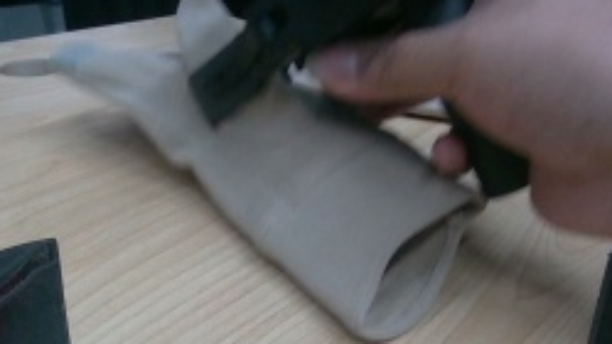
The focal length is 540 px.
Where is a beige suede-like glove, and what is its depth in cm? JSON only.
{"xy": [340, 205], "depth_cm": 21.1}
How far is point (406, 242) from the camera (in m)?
0.205
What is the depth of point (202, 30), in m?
0.246
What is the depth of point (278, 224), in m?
0.216
